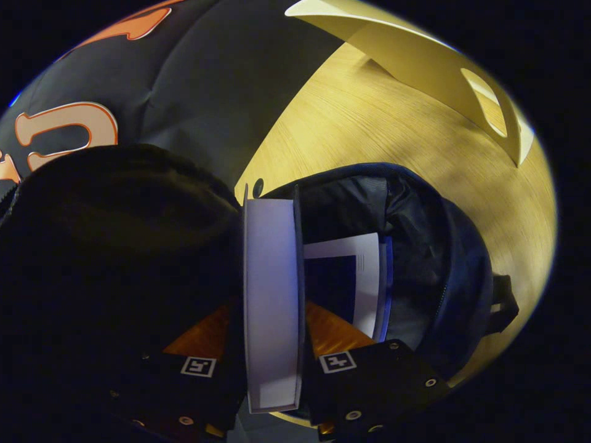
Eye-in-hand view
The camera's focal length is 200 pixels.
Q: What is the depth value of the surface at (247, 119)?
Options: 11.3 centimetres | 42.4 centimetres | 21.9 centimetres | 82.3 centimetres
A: 42.4 centimetres
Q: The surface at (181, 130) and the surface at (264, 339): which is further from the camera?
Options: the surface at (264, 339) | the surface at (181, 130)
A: the surface at (181, 130)
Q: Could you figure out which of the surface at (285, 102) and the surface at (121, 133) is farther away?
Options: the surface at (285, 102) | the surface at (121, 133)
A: the surface at (285, 102)
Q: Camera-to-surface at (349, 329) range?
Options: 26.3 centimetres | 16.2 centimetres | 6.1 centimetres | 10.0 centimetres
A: 10.0 centimetres
